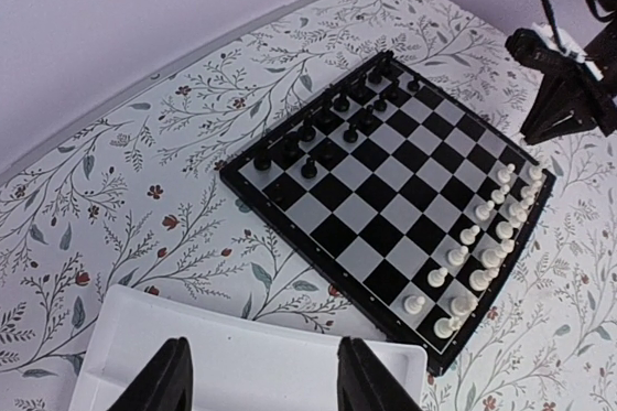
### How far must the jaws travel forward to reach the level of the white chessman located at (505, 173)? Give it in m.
Roughly 0.255 m ahead of the tips.

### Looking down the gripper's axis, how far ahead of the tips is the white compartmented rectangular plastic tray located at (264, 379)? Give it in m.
0.110 m ahead.

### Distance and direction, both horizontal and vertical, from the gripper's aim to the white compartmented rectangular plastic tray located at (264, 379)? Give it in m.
0.000 m right and 0.188 m down, then it's aligned.

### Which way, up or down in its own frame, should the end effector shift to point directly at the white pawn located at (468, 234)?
For pointing at the white pawn located at (468, 234), the required vertical shift in the gripper frame is down.

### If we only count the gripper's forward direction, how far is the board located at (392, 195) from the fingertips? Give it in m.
Approx. 0.242 m.

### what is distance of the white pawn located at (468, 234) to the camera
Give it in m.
Approximately 0.317 m.

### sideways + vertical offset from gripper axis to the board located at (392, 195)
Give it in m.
Aligning the claw with the board located at (392, 195) in gripper coordinates takes 0.124 m right and 0.090 m down.

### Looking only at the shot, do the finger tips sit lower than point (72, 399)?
No.

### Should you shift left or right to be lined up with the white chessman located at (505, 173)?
Right!

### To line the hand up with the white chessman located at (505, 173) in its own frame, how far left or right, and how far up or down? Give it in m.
In the gripper's frame, pointing the fingers straight at the white chessman located at (505, 173) calls for a shift of 0.263 m right and 0.073 m down.

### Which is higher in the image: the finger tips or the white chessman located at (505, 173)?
In the image, the white chessman located at (505, 173) appears higher than the finger tips.

